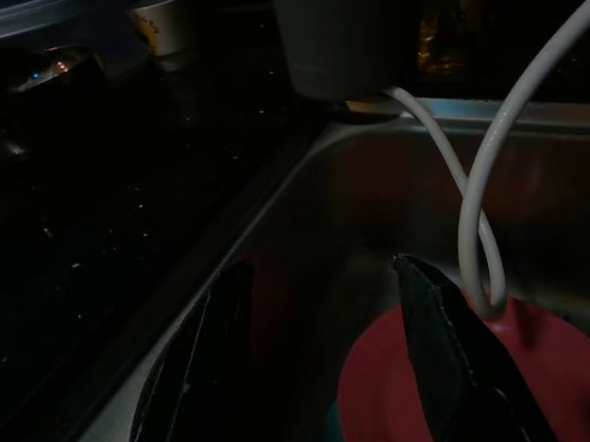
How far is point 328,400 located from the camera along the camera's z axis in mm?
356

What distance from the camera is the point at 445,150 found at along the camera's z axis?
33.9 centimetres

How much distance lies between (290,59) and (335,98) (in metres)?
0.060

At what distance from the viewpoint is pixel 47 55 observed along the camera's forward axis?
1.375ft

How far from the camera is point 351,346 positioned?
0.395 metres

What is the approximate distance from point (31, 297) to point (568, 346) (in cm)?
40.3

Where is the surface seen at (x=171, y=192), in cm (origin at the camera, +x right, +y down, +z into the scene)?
(-9.7, -2.3, 29.7)

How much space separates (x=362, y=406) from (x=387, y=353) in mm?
52

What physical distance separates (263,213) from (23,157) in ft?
0.819

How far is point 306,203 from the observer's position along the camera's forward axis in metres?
0.361

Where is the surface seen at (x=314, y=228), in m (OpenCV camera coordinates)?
(0.019, 0.006, 0.380)

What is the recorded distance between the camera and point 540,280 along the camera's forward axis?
38.4 centimetres

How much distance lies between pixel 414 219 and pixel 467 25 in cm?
18.7

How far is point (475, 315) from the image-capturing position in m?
0.082

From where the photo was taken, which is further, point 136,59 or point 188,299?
point 136,59

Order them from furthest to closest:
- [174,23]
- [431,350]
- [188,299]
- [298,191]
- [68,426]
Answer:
[174,23] > [298,191] > [188,299] > [68,426] > [431,350]

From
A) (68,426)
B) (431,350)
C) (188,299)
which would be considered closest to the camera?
(431,350)

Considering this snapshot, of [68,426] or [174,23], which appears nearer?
[68,426]

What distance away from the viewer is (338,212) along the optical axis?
40.0 cm

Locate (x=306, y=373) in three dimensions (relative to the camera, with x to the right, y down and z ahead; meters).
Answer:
(0.011, 0.149, 0.377)

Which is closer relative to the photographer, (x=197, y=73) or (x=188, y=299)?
(x=188, y=299)

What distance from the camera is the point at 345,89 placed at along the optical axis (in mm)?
351

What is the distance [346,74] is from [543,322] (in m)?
0.281
